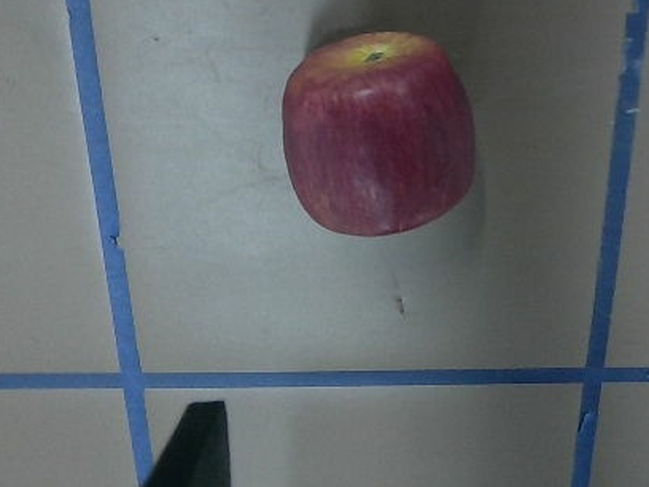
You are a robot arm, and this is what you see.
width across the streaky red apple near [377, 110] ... 7.2 cm.
